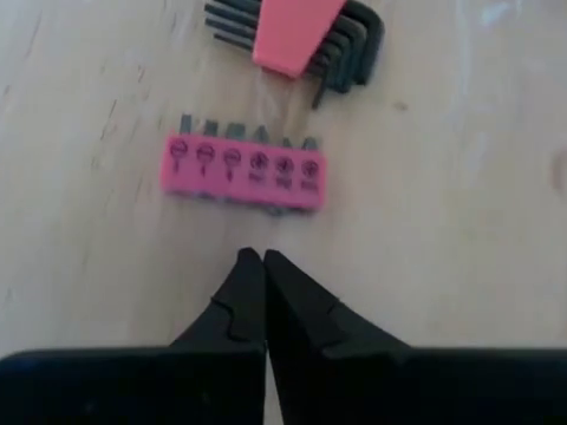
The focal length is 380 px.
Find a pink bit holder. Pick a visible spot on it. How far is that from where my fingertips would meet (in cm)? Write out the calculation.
Where the fingertips would meet: pixel (267, 276), depth: about 10.9 cm
Pink bit holder: pixel (241, 174), depth: about 11.3 cm
Forward = object depth - fingertip depth = 11.3 - 10.9 = 0.4 cm
Right of the fingertips: about -0.7 cm
Down from the fingertips: about -2.9 cm
Straight-line distance = sqrt(forward^2 + right^2 + down^2) = sqrt(0.4^2 + (-0.7)^2 + (-2.9)^2) = 3.0 cm
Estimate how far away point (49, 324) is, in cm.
11.3
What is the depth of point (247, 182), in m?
0.113
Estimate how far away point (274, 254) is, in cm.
10.3
